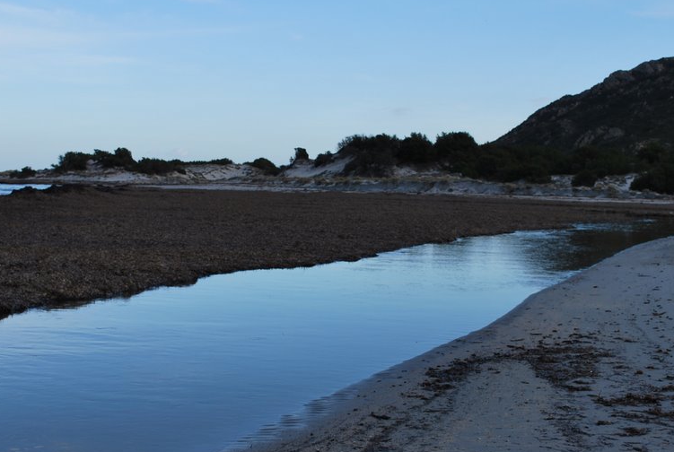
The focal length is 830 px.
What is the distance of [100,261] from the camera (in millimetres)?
19165

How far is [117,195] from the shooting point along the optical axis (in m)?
54.8

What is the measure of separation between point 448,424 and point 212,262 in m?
14.7

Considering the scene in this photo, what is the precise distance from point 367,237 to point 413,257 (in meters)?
5.44

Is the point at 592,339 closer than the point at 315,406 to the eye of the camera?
No

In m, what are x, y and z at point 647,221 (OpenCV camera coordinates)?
(17.28, -0.28, 47.03)

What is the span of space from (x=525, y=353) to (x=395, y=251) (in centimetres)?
1670

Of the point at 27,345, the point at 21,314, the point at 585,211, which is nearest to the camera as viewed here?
the point at 27,345

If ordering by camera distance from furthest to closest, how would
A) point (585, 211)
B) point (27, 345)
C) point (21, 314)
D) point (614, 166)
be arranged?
point (614, 166) > point (585, 211) > point (21, 314) > point (27, 345)

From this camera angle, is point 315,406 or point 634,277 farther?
point 634,277

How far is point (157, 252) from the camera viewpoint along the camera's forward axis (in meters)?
22.0

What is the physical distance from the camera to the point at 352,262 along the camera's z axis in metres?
24.0

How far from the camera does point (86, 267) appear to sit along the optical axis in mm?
18196

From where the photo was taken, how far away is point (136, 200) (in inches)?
2049

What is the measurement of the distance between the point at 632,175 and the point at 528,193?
32.1ft

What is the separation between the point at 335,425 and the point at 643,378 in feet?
12.4

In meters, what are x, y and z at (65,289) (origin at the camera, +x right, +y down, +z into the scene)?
(-5.18, 1.21, 15.79)

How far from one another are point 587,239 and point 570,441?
28.4m

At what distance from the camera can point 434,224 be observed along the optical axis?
38.3 meters

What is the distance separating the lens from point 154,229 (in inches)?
1140

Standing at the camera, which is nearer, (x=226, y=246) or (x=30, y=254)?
(x=30, y=254)

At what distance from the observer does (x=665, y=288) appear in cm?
1748

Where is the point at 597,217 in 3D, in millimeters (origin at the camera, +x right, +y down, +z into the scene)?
(15212, -502, 49306)
